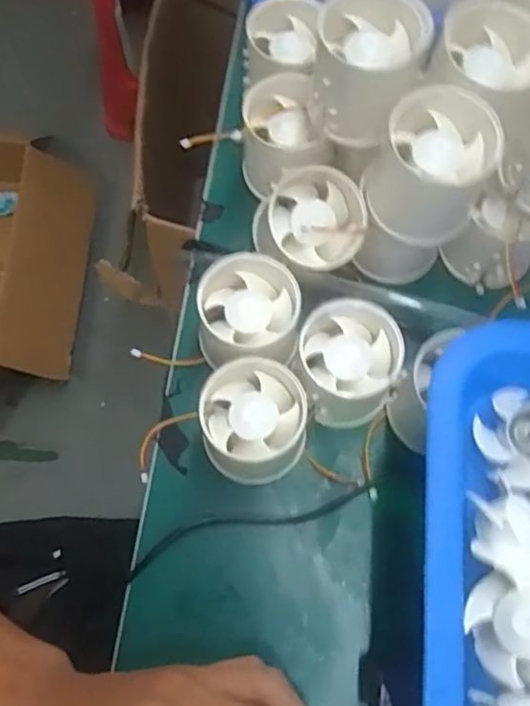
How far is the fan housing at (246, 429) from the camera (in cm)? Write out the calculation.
Edge pixels: (253, 356), (253, 485)
Actual span ≈ 6.6 cm
Span in the image = 485 − 356 = 129 px
Focal length ≈ 640 px
Depth = focal length × actual span ÷ span in the image = 640 × 6.6 ÷ 129 = 32.7 cm
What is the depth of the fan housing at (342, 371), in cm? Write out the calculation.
Edge pixels: (346, 297), (346, 429)
Actual span ≈ 6.9 cm
Span in the image = 429 − 297 = 132 px
Depth = focal length × actual span ÷ span in the image = 640 × 6.9 ÷ 132 = 33.5 cm
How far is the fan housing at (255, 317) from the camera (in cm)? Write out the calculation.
Edge pixels: (247, 252), (247, 356)
Actual span ≈ 5.5 cm
Span in the image = 356 − 252 = 104 px
Depth = focal length × actual span ÷ span in the image = 640 × 5.5 ÷ 104 = 33.8 cm
